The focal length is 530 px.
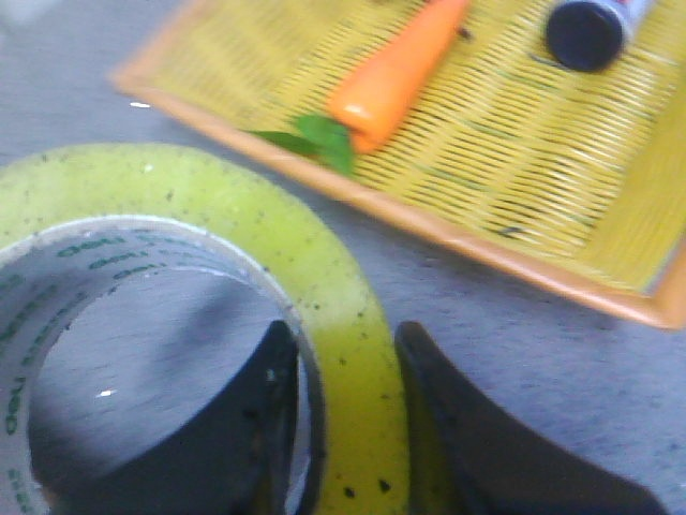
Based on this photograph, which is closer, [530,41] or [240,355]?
[240,355]

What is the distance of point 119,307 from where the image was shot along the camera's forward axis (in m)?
0.29

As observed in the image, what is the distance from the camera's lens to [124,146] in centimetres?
10.5

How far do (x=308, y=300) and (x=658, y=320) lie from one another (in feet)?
0.48

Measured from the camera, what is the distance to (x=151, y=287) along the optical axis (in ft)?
0.96

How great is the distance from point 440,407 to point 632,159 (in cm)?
26.3

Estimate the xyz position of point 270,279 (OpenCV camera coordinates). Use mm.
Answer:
(-14, 8, 100)

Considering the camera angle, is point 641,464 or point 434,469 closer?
point 434,469

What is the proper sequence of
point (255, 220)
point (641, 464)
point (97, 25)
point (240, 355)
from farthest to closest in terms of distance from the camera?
point (97, 25) > point (240, 355) > point (641, 464) > point (255, 220)

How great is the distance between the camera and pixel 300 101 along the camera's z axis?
34.2cm

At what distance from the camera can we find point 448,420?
76 mm

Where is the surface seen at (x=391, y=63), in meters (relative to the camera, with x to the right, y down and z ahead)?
(0.027, -0.096, 0.294)

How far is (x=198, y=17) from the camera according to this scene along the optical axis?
0.30 metres

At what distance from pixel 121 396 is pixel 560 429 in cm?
20.5

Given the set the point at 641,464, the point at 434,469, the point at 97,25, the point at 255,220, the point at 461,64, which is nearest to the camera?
the point at 434,469

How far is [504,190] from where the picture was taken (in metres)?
0.29

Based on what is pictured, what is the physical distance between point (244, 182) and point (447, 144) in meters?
0.23

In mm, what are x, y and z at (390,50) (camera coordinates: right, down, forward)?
(27, -105, 300)

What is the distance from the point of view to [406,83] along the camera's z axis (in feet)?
0.96

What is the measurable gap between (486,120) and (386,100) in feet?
0.23

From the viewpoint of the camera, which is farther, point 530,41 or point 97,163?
point 530,41

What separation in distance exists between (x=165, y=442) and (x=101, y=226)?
0.174 feet

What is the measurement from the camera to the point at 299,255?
101 millimetres
